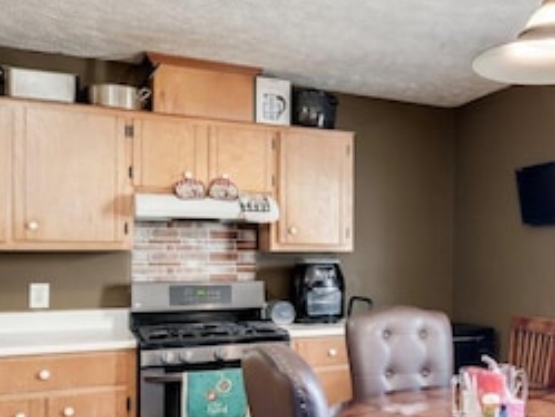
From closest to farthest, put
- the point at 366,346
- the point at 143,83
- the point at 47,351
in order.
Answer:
the point at 366,346
the point at 47,351
the point at 143,83

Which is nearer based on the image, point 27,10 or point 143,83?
point 27,10

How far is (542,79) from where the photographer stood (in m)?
1.97

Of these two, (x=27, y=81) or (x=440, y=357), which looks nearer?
(x=440, y=357)

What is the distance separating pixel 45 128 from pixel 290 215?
141cm

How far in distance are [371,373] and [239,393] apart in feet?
3.29

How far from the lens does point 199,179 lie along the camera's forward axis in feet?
12.6

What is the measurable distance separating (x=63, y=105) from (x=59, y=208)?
1.79 ft

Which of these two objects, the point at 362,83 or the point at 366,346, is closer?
the point at 366,346

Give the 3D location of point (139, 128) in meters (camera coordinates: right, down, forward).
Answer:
(-0.73, -0.44, 3.78)

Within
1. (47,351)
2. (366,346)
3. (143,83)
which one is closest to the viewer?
(366,346)

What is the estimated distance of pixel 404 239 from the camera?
462 centimetres

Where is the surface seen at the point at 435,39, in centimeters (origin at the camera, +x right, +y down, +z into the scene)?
(85, -89, 329)

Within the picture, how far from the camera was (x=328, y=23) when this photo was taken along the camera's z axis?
3.17 metres

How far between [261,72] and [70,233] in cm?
146

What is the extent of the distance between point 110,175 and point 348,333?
1.74 m

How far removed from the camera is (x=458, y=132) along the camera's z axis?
4729mm

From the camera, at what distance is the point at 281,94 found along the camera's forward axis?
13.3 ft

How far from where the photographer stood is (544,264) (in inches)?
143

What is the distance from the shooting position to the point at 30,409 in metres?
3.21

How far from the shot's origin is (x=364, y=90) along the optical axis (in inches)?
174

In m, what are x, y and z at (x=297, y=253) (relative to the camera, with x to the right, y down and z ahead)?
(0.17, 0.31, 4.35)

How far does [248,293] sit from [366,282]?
3.08 ft
